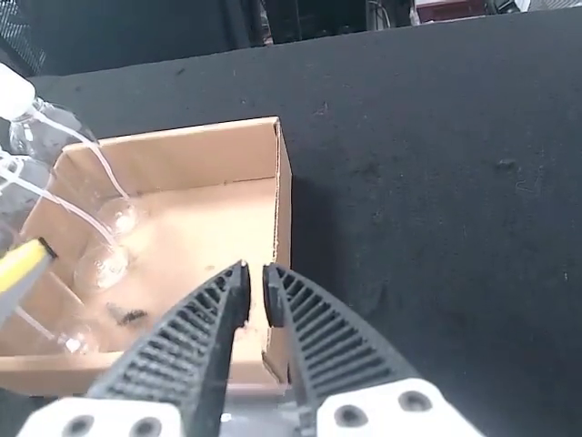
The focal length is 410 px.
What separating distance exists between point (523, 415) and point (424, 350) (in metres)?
0.05

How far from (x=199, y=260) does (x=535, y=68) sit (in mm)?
279

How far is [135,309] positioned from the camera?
25.0 centimetres

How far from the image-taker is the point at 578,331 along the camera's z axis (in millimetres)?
198

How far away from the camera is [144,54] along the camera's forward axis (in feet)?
2.44

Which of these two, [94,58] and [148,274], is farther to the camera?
[94,58]

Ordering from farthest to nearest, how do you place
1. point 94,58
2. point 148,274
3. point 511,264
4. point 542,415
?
point 94,58 > point 148,274 > point 511,264 > point 542,415

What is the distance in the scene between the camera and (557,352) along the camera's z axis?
7.66 inches

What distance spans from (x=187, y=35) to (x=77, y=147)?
1.762 ft

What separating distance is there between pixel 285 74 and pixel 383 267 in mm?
208

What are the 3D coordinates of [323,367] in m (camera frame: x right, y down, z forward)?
(0.008, 0.034, 0.092)

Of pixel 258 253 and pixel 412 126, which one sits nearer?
pixel 258 253

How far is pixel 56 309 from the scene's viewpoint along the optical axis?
0.834ft

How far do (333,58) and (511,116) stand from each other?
6.11 inches

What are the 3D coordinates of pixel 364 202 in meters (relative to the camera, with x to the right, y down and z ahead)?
(0.051, -0.007, 0.267)

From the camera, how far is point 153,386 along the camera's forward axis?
0.286ft

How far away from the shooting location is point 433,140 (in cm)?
28.5

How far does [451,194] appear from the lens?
25.7 centimetres

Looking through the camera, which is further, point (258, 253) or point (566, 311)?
point (258, 253)

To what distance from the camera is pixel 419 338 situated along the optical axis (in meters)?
0.21

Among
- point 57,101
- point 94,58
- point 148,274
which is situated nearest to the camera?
point 148,274

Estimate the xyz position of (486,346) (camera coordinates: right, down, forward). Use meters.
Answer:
(0.098, 0.065, 0.202)

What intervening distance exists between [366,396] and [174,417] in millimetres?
37
